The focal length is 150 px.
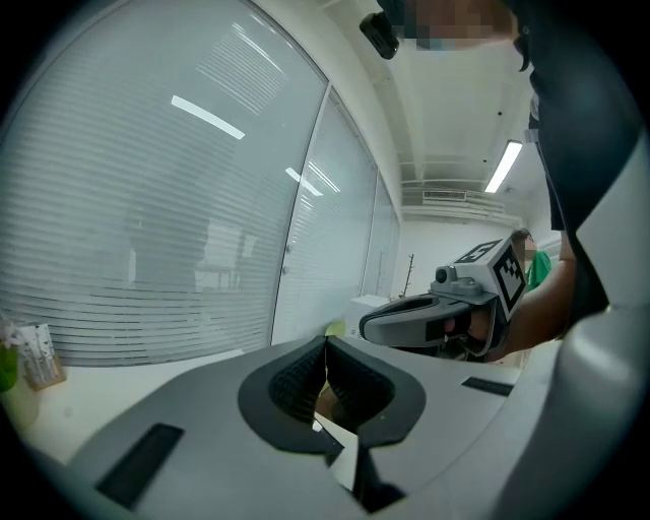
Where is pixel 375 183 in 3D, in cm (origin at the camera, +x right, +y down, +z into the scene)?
(54.2, -85.4, 153.3)

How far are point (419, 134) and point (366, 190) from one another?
170.4 centimetres

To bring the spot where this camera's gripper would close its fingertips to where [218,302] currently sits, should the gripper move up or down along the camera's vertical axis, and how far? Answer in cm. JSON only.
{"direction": "down", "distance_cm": 8.6}

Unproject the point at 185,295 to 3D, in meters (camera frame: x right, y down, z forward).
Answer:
(-0.416, 0.101, 0.356)

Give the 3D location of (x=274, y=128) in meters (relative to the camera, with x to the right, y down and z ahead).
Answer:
(-0.211, -0.551, 0.501)

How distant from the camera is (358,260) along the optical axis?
1335 mm

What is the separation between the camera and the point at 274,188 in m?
0.570

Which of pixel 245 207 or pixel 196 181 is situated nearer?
pixel 196 181

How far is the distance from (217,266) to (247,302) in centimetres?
18.2

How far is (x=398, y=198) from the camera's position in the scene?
2.637 meters

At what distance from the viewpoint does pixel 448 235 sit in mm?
2704

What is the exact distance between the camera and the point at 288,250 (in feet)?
2.180

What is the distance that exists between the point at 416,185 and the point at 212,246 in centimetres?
361.3

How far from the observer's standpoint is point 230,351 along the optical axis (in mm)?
457

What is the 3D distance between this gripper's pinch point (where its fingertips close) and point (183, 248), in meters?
0.480

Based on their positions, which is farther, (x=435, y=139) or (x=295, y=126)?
(x=435, y=139)

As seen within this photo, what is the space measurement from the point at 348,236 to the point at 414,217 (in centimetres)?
281.3

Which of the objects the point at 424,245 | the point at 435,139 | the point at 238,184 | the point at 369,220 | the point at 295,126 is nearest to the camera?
the point at 238,184

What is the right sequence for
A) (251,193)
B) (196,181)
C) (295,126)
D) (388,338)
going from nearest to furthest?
1. (388,338)
2. (196,181)
3. (251,193)
4. (295,126)

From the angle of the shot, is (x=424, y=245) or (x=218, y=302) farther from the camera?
(x=424, y=245)

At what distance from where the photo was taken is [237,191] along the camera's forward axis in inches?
17.71

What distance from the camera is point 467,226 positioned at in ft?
8.252

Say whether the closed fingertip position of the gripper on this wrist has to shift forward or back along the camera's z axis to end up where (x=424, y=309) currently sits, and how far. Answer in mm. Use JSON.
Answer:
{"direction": "forward", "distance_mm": 22}

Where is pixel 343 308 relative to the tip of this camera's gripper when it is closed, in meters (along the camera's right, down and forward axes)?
(0.139, 0.332, 1.103)

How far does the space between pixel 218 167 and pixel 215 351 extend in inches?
24.70

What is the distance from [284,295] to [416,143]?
2.914m

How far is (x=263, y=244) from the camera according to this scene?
0.574 metres
